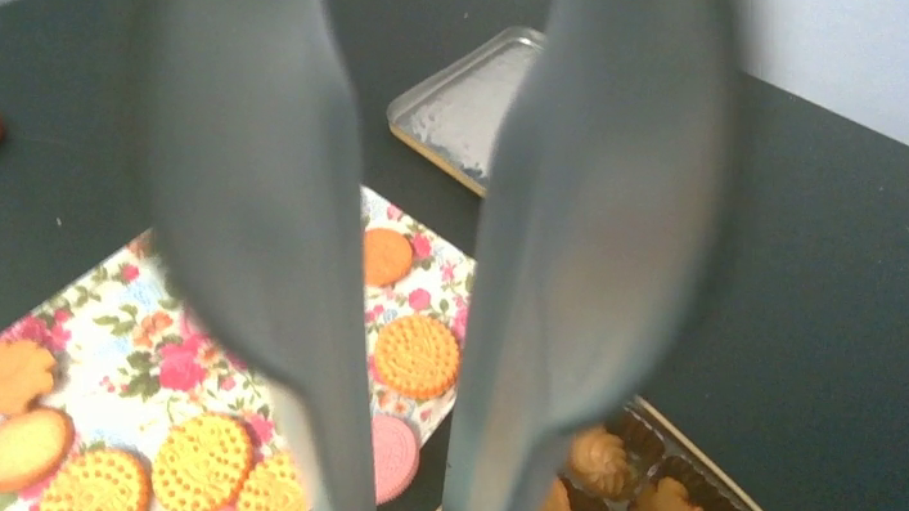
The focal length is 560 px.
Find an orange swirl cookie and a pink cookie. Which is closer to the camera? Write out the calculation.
Orange swirl cookie: at (418, 354), depth ~ 31.3 cm
Pink cookie: at (395, 444), depth ~ 28.0 cm
Comparison: 28.0 < 31.3
Closer to the camera: pink cookie
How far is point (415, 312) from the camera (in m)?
0.341
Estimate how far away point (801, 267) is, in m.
0.382
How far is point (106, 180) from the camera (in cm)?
39.8
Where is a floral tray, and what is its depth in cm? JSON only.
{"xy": [149, 375], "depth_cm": 30.7}
